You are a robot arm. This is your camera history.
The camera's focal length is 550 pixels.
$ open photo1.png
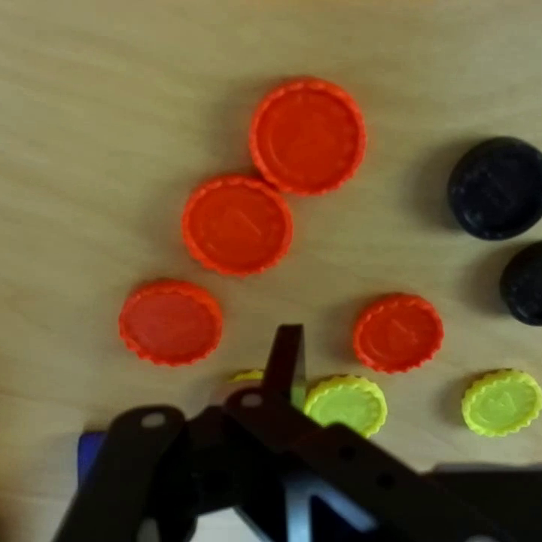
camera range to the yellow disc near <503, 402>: 21.8 cm
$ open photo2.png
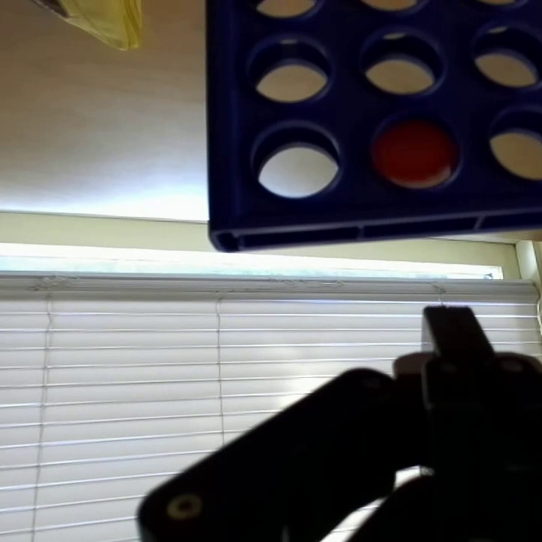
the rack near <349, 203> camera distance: 15.3 cm
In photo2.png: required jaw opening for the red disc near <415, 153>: 2.5 cm
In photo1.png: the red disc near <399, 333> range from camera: 19.3 cm
